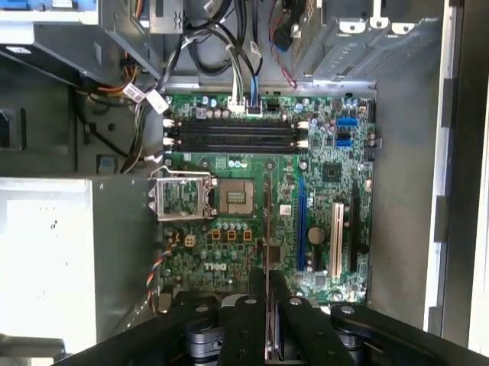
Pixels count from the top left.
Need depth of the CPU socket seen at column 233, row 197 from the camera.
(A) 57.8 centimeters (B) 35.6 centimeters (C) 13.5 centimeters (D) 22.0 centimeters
B
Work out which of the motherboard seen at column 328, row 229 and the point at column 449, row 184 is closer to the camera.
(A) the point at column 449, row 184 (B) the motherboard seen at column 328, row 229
A
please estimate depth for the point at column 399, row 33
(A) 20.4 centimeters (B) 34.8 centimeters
A
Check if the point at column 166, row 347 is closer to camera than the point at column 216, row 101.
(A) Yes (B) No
A
